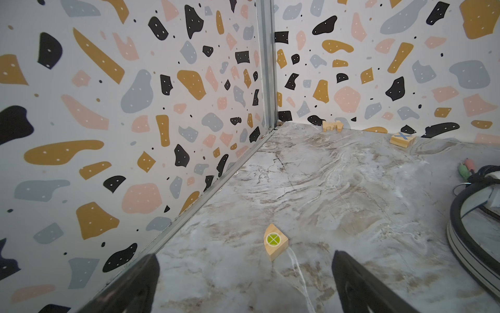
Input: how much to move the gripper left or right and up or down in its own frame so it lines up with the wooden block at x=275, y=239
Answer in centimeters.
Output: The gripper should go 3.7 cm right and 8.5 cm down.
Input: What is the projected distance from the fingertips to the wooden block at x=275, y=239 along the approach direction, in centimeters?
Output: The wooden block at x=275, y=239: 9.2 cm.
